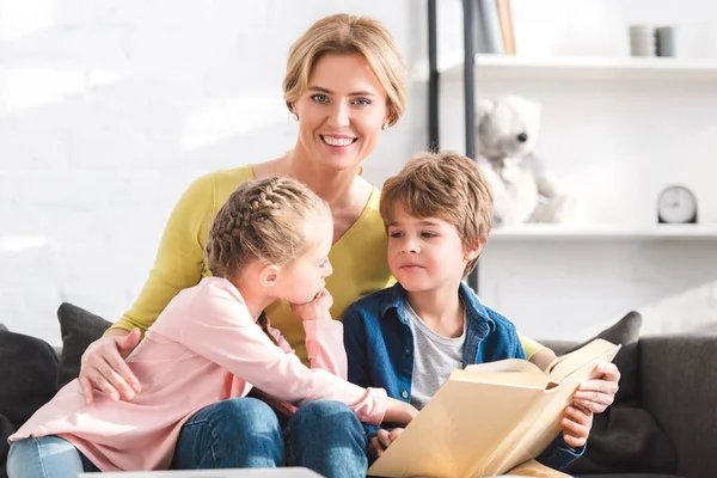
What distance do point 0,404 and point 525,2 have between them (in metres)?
2.47

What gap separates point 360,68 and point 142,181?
1923 mm

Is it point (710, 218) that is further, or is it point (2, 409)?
point (710, 218)

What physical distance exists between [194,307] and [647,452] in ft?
4.54

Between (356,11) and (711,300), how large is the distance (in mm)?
1406

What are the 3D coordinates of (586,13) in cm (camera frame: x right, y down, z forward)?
(68, -67, 601)

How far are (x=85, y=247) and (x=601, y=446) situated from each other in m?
1.85

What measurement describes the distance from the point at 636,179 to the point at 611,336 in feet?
5.58

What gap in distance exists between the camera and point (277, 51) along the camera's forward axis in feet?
18.5

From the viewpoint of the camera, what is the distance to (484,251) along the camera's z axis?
5933 millimetres

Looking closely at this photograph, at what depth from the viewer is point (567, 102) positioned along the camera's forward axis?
5992 millimetres

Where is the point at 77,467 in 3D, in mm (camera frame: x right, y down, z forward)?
(-405, 330, 2910)

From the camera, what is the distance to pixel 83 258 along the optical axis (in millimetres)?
5429

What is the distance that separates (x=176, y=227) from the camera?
3677mm

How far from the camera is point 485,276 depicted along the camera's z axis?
5.95 metres

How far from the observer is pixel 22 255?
5.38 m

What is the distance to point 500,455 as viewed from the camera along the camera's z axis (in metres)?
2.93

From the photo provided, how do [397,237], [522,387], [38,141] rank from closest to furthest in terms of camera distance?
1. [522,387]
2. [397,237]
3. [38,141]

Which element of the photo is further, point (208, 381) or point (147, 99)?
point (147, 99)

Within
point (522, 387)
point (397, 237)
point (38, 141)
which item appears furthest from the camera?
point (38, 141)

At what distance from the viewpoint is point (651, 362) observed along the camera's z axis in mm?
4290

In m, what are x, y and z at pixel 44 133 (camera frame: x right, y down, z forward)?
(-0.84, -0.28, 5.38)

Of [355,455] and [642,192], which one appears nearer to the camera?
[355,455]
